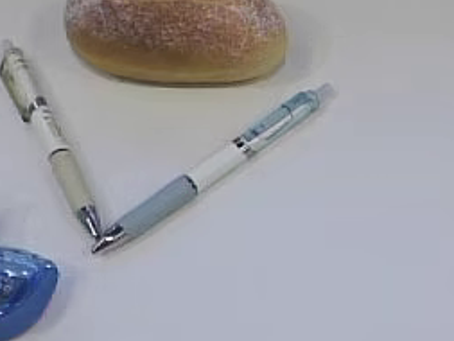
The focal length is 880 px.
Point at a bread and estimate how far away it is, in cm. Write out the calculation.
Location: (167, 13)
Opposite edges: (65, 13), (279, 13)
Span in pixels = 279 - 65 = 214 px
Physical span ~ 10.8 cm
Depth = focal length * physical span / span in pixels = 880 * 10.8 / 214 = 44.4 cm
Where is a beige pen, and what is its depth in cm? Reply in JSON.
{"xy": [15, 74], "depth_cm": 46.1}
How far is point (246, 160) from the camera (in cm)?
43.4
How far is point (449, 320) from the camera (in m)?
0.378
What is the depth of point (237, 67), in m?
0.446
